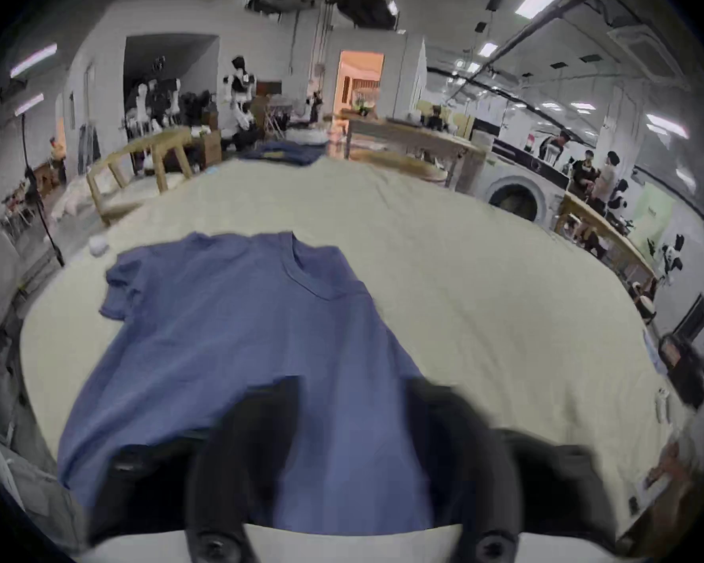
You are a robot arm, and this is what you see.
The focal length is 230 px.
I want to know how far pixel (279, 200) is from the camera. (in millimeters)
460 millimeters or so.
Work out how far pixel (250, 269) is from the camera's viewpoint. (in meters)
Its depth is about 0.28 meters.
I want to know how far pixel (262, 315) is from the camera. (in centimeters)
Roughly 24 centimeters from the viewpoint.
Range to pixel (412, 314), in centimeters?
The camera is 29 centimeters from pixel (412, 314).
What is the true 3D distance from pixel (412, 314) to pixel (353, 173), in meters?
Straight line: 0.57 meters.
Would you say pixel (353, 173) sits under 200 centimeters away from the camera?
Yep.
